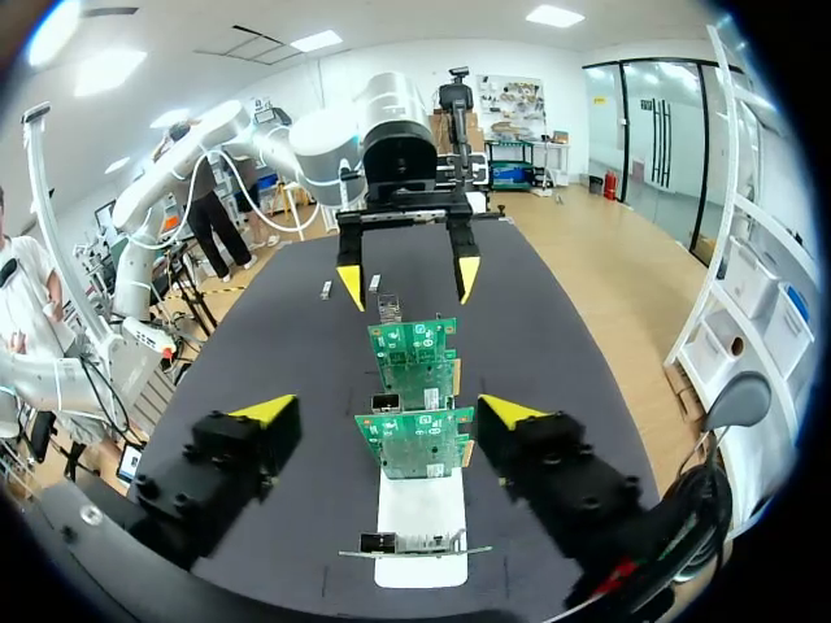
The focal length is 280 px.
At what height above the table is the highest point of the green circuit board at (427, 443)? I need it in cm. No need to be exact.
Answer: 14 centimetres.
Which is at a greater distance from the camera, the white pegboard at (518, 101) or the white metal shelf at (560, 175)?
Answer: The white metal shelf.
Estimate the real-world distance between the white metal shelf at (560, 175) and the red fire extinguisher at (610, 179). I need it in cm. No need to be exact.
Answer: 84 centimetres.
